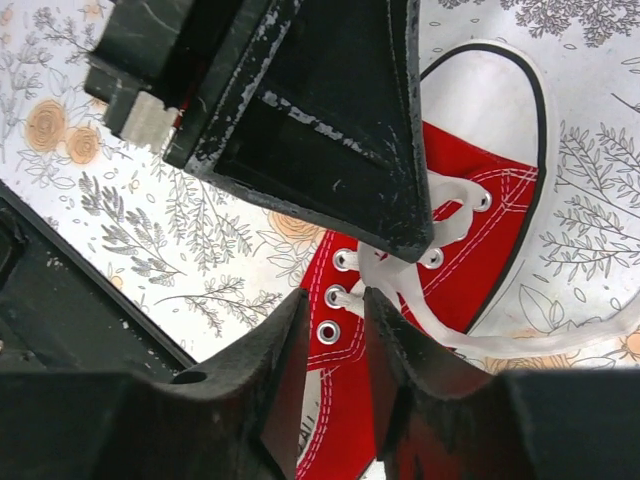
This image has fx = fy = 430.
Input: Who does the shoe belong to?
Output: I can't tell from the photo who owns the shoe.
Input: Estimate the camera's range to the eyelets at column 328, row 298. Tell me briefly.
Output: Maybe 182 millimeters.
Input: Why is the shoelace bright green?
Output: The shoelace isn't green; it's white.
Input: Where along the depth axis is the spot at column 42, row 283, counting from the camera? Tell me briefly.
Output: Close to 311 millimeters.
Input: Compare the depth of the spot at column 217, row 120 and the spot at column 176, row 458. Which is farther? Tell me briefly.
Output: The spot at column 217, row 120, I'd say.
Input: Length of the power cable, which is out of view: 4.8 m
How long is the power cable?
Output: 4.8 m
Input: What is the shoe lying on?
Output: A white surface with a plant print
